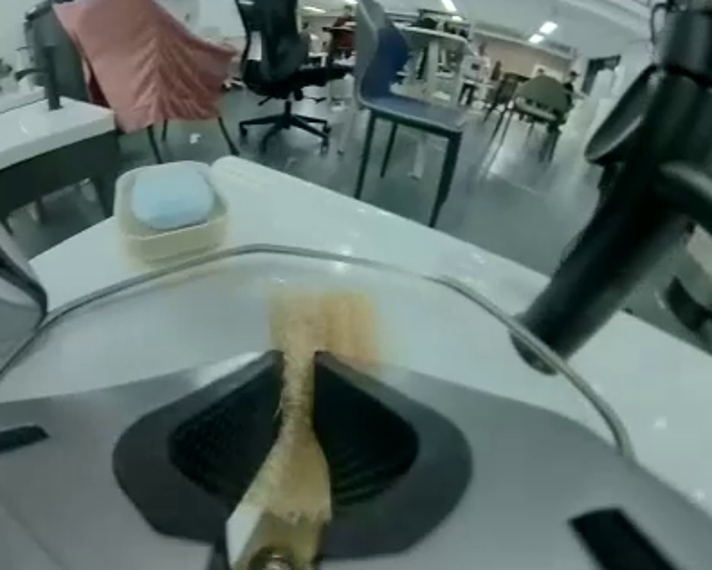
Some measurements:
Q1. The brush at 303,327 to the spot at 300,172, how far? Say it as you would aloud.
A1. One hundred thirty centimetres.

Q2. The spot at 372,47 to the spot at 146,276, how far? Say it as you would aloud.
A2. Ninety-six centimetres.

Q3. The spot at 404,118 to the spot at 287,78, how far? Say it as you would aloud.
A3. Seventy-seven centimetres.

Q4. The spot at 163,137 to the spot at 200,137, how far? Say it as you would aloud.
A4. Twenty-seven centimetres.

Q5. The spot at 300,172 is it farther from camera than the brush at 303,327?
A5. Yes.

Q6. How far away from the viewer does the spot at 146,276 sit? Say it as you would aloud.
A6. Twelve centimetres.

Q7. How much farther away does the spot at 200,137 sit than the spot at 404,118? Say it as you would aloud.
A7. Fifty-six centimetres.

